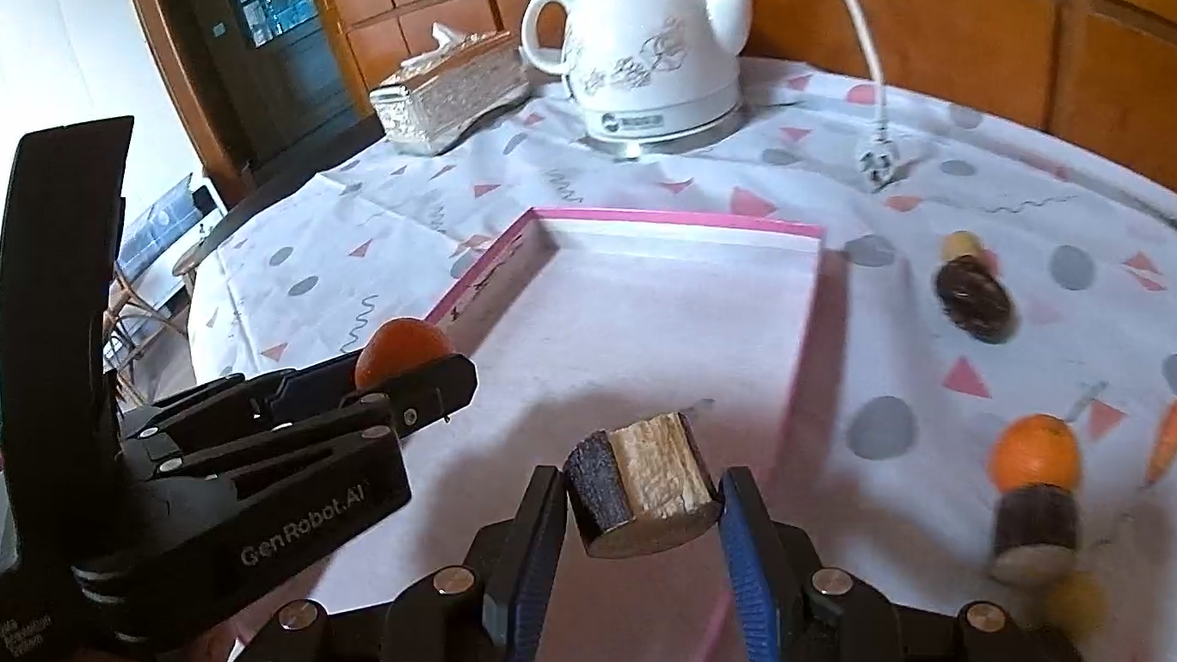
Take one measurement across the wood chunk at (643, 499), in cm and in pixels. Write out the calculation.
True size ≈ 3.0 cm
Opposite edges: (623, 427), (659, 553)
Size in the image = √((659 − 623)² + (553 − 427)²) = 131 px
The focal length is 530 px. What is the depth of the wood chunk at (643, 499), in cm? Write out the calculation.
Depth = focal length × true size / size in the image = 530 × 3.0 / 131 = 12.1 cm
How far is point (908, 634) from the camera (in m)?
0.066
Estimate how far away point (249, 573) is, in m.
0.074
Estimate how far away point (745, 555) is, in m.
0.092
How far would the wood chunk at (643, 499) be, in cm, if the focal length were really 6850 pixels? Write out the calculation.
Depth = focal length × true size / size in the image = 6850 × 3.0 / 131 = 156.9 cm
